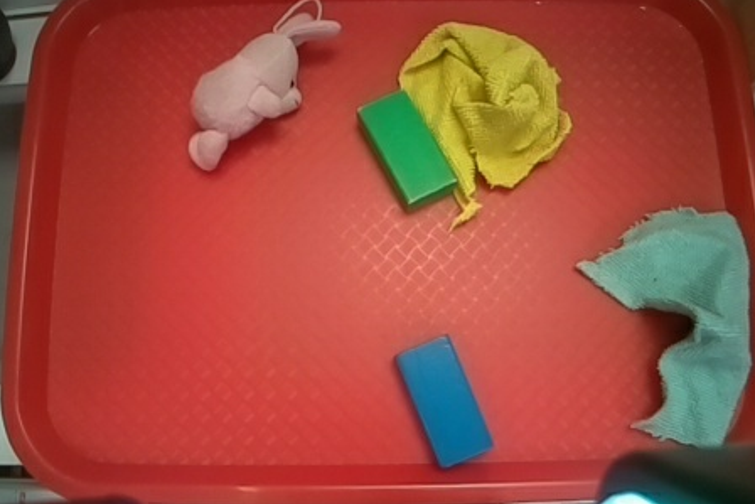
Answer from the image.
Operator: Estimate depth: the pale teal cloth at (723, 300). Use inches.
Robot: 10.7
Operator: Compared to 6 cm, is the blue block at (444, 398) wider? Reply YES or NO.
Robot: NO
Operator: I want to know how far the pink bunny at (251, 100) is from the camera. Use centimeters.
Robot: 27.6
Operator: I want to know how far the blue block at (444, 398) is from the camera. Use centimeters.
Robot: 27.1
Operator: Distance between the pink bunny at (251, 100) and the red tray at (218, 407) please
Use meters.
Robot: 0.156
